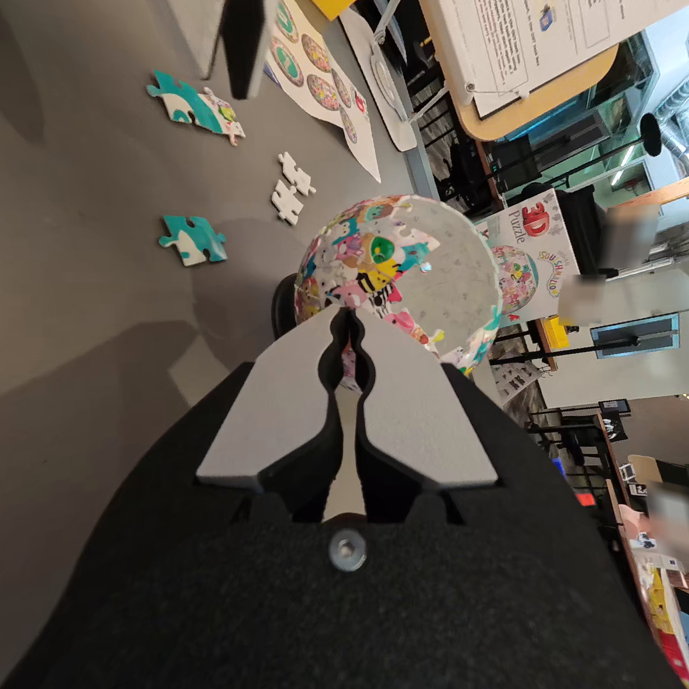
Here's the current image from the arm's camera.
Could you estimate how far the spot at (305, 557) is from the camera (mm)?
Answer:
It's roughly 49mm from the lens.
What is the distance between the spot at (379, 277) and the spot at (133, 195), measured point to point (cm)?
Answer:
Looks like 13.0cm.
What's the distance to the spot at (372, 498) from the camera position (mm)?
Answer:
Roughly 234mm.
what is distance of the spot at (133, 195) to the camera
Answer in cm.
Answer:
It's roughly 15.5cm from the lens.
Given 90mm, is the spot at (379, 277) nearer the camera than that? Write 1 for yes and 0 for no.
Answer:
0
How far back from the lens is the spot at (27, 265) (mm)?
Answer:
About 118mm.
